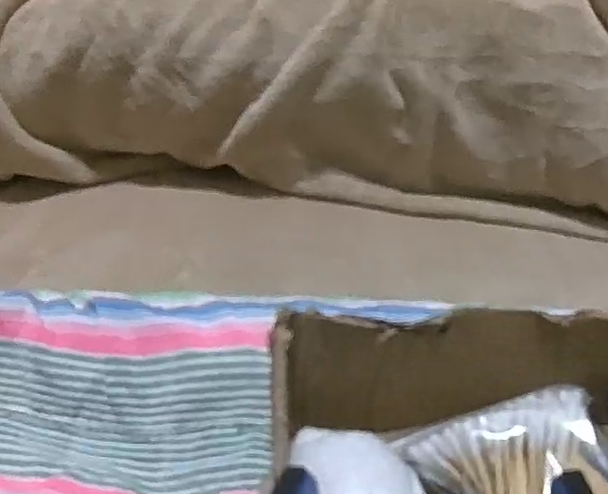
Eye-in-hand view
- distance from camera to the spot at pixel [81, 449]?
(A) 102 millimeters
(B) 70 millimeters
(C) 150 millimeters
(D) 219 millimeters
- D
- depth of the spot at pixel [66, 357]
(A) 236 millimeters
(B) 360 millimeters
(C) 155 millimeters
- A
- Which is the far one, the spot at pixel [360, 328] or the spot at pixel [214, 99]?
(A) the spot at pixel [360, 328]
(B) the spot at pixel [214, 99]
- B
- distance camera the spot at pixel [321, 212]
(A) 256 millimeters
(B) 382 millimeters
- B
- Next, the distance between the spot at pixel [321, 212] and the spot at pixel [214, 99].
(A) 109 millimeters
(B) 52 millimeters
- A
- Could you work out the distance between the spot at pixel [66, 357] and the spot at pixel [356, 371]?
(A) 63 millimeters
(B) 42 millimeters
(C) 139 millimeters
(D) 93 millimeters
- C
- dist the spot at pixel [81, 449] to the spot at pixel [83, 360]?
(A) 23 millimeters
(B) 40 millimeters
(C) 13 millimeters
(D) 8 millimeters
- B
- From where the camera is, is the spot at pixel [356, 371] the more distant one compared to the spot at pixel [83, 360]?
(A) No
(B) Yes
- A
